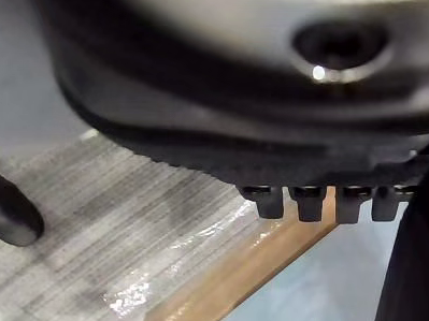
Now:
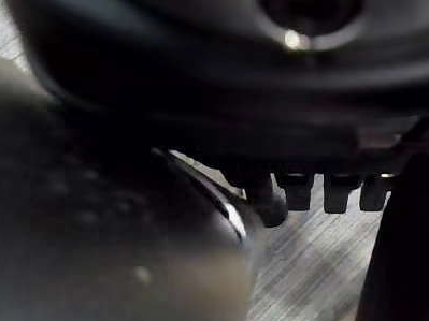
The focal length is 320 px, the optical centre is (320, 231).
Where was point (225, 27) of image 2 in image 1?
moved
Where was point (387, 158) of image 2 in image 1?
on the gripper
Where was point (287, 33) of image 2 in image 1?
moved
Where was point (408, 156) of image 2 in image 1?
on the gripper
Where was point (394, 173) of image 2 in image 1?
on the gripper
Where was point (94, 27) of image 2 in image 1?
moved
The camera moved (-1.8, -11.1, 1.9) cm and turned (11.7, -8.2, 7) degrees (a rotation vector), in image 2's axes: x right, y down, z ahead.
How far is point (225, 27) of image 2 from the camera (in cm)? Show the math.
Same point in image 1: it moved, so can't triangulate
Depth by eye ≈ 4.5 cm
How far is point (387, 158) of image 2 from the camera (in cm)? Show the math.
Same point in image 1: it moves with the camera, so can't triangulate
Depth by eye ≈ 7.0 cm
